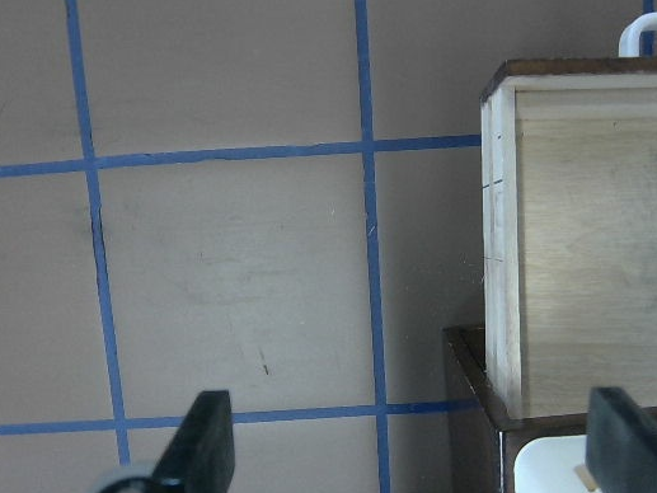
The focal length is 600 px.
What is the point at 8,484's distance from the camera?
0.566 meters

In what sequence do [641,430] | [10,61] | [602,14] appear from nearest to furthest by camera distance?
[641,430] < [602,14] < [10,61]

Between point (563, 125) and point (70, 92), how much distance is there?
1.309 ft

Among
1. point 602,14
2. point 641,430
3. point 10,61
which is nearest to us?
point 641,430

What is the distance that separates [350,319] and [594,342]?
211mm

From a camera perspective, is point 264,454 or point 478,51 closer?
point 478,51

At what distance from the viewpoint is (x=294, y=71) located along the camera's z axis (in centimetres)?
50.4

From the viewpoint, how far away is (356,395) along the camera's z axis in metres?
0.536

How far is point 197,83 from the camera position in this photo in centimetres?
51.0

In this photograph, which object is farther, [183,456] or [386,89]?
[386,89]

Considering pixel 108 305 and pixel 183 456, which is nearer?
pixel 183 456

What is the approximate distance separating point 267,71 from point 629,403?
436 millimetres

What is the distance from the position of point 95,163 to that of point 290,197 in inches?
6.64

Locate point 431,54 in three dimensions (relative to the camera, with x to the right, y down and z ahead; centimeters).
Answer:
(8.6, -16.2, 49.5)

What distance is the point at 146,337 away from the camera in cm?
54.1

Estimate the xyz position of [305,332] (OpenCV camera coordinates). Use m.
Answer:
(-0.020, 0.077, 0.532)

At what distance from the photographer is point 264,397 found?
0.541m

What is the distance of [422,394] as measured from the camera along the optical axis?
53.3 cm

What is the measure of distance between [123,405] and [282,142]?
0.911 feet

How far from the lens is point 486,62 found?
0.493 meters

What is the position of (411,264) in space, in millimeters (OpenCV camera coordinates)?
(73, 16, 519)

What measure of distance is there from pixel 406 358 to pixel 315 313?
3.57 inches

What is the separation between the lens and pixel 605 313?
0.389 m
